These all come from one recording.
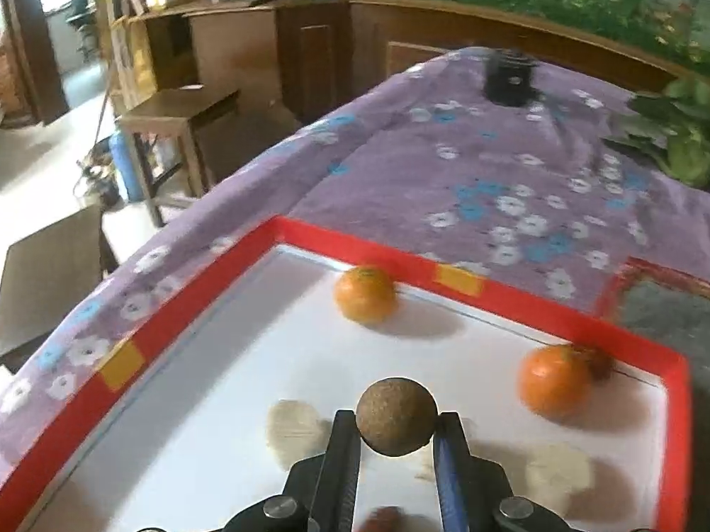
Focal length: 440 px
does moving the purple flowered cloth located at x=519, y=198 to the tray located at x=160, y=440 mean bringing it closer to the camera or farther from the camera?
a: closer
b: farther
a

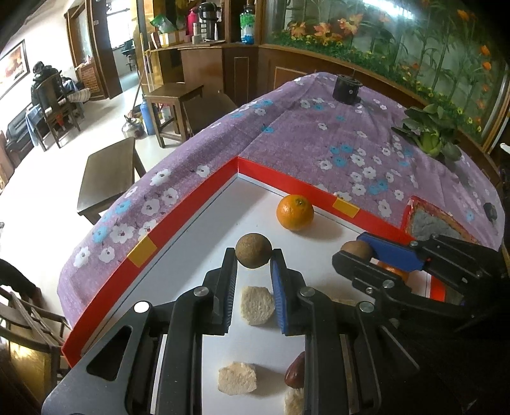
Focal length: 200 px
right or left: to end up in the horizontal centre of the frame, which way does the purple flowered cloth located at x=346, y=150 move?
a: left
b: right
a

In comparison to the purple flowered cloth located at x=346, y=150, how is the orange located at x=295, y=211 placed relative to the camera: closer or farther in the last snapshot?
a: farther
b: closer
b

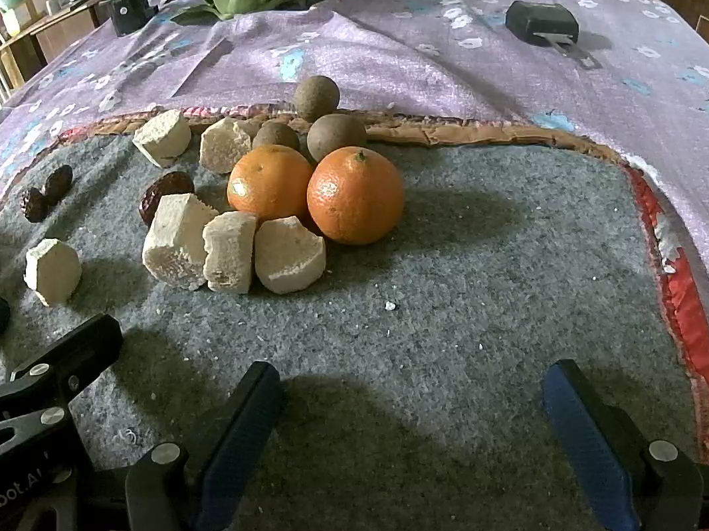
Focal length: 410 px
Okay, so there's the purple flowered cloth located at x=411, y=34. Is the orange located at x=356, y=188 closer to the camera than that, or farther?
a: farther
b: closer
b

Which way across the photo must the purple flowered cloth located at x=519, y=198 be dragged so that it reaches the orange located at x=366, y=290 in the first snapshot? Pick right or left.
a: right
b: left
b

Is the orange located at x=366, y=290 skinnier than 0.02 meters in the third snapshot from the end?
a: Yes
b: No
b

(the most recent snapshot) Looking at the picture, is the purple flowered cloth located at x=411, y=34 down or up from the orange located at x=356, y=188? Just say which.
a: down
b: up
b

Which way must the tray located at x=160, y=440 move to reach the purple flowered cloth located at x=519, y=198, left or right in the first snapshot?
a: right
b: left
a

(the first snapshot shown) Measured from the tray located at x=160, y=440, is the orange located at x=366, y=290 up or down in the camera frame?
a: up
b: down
a

